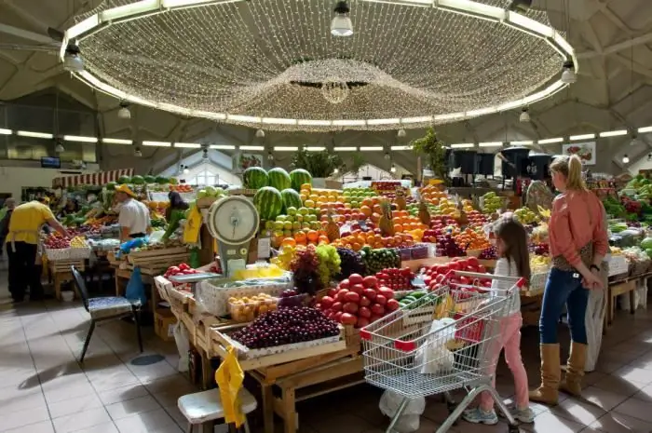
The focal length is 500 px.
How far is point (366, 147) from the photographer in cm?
2630

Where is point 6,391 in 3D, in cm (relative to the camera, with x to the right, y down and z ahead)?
(-252, 138, 392)

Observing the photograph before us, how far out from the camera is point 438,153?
8.44 metres

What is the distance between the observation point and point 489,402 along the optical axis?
3133 millimetres

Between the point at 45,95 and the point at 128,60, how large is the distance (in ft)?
52.1

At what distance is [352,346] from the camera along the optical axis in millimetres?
3102

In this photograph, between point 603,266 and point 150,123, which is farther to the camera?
point 150,123

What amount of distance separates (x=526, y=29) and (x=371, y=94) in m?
5.32

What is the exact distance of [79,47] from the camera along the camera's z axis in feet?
17.9

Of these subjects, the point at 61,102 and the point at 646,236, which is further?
the point at 61,102

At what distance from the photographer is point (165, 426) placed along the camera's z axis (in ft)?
10.6

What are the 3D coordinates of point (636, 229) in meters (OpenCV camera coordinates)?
(4.42, 0.19, 7.05)

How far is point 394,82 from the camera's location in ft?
25.3

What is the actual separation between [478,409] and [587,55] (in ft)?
56.1

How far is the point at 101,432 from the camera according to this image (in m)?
3.17

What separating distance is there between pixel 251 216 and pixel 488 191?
5.54 metres

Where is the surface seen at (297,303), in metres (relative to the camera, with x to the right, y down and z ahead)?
(-0.19, 0.57, 3.28)

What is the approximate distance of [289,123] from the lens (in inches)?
388

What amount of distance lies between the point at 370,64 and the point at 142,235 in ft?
13.5

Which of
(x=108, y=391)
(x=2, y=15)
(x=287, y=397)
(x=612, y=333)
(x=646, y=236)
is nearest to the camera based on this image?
(x=287, y=397)

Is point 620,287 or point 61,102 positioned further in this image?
point 61,102

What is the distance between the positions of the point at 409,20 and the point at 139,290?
14.1 ft

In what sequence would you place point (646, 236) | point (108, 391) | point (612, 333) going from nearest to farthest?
point (108, 391)
point (612, 333)
point (646, 236)
